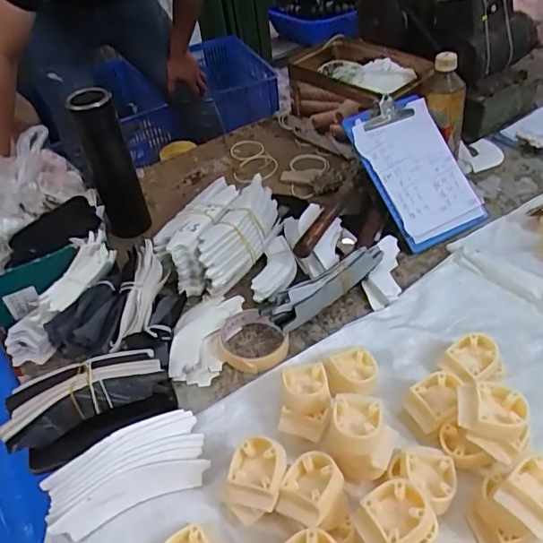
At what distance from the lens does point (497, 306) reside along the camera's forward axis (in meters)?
0.672

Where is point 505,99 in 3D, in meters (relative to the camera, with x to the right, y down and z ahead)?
(0.433, -0.317, 0.977)

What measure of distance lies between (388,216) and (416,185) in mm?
61

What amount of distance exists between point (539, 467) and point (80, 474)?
1.389ft

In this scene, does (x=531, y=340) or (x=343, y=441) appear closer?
(x=343, y=441)

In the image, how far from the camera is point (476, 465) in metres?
0.521

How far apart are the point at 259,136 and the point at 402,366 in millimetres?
622

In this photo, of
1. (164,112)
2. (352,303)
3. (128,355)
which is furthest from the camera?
(164,112)

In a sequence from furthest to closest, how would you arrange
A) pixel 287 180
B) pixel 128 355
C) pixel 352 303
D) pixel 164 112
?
pixel 164 112 > pixel 287 180 > pixel 352 303 > pixel 128 355

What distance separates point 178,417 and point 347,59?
2.589ft

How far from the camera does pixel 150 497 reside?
1.724 ft

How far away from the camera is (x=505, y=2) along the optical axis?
36.65 inches

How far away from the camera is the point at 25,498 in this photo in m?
0.797

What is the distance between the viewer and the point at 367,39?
105.2 centimetres

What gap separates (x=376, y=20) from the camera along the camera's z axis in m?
1.048

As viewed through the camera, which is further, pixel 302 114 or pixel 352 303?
pixel 302 114

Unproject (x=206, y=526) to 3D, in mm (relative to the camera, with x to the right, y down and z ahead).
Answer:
(-63, 247, 513)

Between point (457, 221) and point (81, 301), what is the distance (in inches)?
21.24

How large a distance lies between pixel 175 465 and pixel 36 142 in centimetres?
48.2

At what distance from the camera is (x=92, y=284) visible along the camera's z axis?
67.0 centimetres

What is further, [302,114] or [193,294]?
[302,114]

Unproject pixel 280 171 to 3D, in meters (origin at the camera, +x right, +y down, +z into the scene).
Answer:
(0.016, -0.185, 0.978)

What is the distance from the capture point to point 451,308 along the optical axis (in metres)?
0.684
